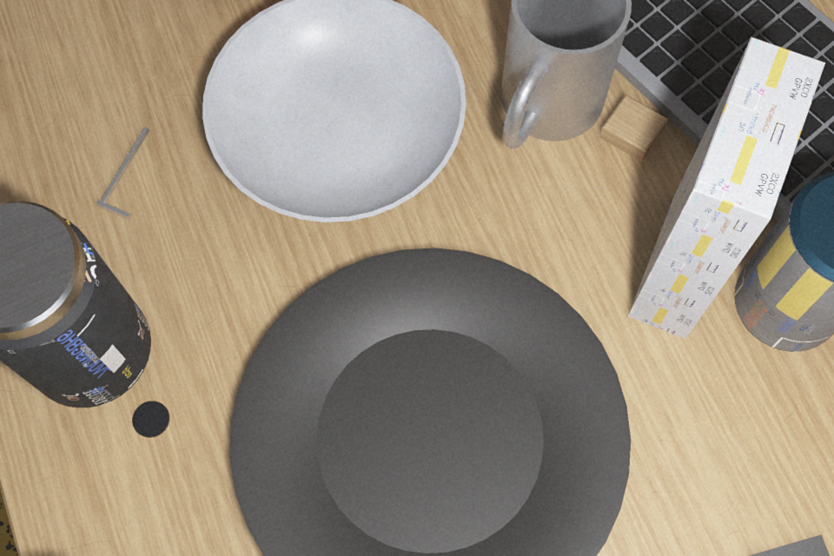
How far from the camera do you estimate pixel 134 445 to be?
26.13 inches

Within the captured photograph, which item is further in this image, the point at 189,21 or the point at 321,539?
the point at 189,21

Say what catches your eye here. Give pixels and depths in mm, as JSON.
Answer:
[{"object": "bowl", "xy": [334, 107], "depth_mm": 738}, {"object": "block", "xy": [633, 128], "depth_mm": 715}]

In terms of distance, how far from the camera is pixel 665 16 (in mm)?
747

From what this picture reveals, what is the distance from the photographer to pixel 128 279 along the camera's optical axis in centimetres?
70.1

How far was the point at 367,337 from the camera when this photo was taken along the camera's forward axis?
679 mm

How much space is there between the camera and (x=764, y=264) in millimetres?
624

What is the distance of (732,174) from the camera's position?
518mm

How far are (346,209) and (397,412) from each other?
131 millimetres

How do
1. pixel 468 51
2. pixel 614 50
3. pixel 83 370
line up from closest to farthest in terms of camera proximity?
pixel 83 370, pixel 614 50, pixel 468 51

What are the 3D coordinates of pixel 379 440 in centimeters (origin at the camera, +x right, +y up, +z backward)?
(-2.2, -9.6, -65.9)

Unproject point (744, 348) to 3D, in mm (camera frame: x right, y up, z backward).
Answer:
(200, -43, -680)

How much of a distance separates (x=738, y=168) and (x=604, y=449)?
20.2 centimetres

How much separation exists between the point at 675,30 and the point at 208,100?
0.31m

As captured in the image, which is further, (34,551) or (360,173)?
(360,173)

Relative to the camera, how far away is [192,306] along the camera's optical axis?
2.277 feet

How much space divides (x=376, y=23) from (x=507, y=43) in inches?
4.18

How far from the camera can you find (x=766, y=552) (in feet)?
2.08
